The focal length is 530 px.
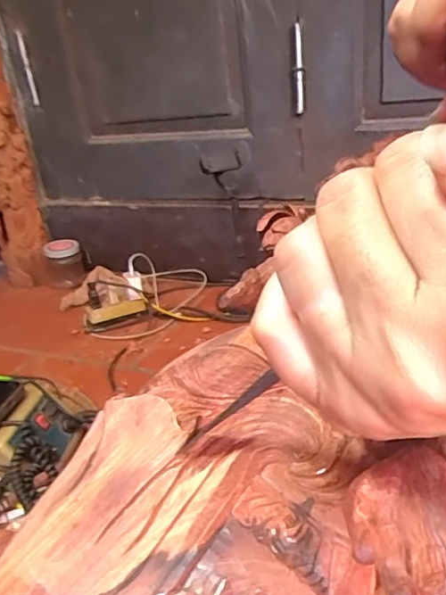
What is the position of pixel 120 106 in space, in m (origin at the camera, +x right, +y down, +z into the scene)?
(-0.193, -0.360, 1.029)

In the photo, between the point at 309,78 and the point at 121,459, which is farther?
the point at 309,78

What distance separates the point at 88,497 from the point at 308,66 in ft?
2.743

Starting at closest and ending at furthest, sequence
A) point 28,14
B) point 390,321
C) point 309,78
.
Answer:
point 390,321 < point 309,78 < point 28,14

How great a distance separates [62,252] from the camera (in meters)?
1.079

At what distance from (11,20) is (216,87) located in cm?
39.5

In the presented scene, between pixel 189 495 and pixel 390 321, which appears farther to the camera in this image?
pixel 189 495

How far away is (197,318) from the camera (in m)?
0.932

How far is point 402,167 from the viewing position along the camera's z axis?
116 millimetres

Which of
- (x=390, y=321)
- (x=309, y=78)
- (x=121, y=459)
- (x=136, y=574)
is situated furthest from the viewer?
(x=309, y=78)

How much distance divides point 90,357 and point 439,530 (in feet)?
2.483

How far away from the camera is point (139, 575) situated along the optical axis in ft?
0.510

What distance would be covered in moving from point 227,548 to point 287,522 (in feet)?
0.070

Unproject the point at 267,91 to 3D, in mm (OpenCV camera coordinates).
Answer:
(77, -354, 931)

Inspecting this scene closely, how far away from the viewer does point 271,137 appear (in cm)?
94.8

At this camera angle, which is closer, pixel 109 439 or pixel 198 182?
pixel 109 439

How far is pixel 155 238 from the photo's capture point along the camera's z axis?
1.084m

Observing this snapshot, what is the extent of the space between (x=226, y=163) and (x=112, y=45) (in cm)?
32.1

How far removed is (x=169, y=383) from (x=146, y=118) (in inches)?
35.03

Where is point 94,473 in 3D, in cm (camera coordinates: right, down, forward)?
(-4.5, 6.2, 18.4)

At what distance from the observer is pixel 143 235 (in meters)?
1.091

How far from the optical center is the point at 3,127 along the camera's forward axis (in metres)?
1.000

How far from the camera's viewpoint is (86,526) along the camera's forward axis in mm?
168
